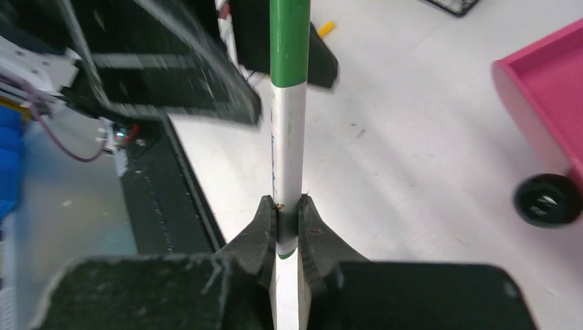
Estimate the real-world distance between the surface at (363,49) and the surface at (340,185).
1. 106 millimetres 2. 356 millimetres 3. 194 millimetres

3

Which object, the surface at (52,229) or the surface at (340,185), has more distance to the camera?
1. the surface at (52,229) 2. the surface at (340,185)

1

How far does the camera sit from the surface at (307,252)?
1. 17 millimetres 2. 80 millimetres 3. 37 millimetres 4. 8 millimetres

2

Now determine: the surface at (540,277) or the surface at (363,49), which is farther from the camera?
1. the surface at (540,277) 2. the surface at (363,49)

2

